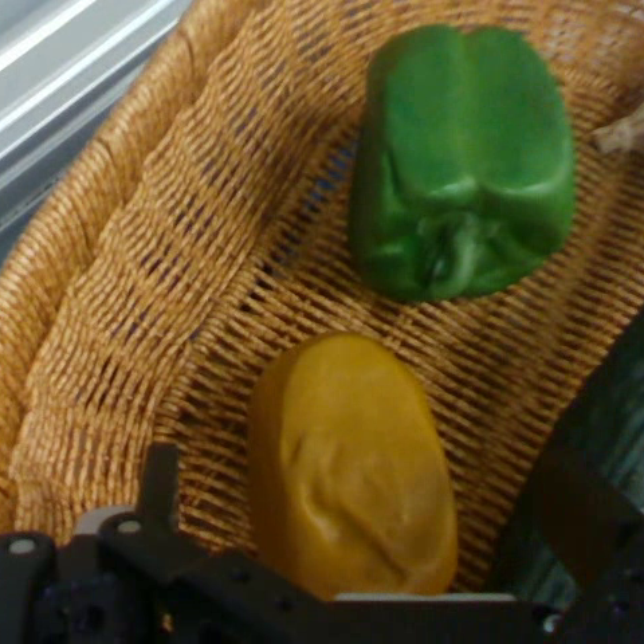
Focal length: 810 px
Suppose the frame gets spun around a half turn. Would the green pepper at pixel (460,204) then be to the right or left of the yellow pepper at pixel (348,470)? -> left
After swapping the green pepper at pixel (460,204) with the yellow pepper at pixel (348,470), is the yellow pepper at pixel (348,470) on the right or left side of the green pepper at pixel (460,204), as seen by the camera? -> right
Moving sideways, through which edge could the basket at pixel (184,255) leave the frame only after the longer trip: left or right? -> right
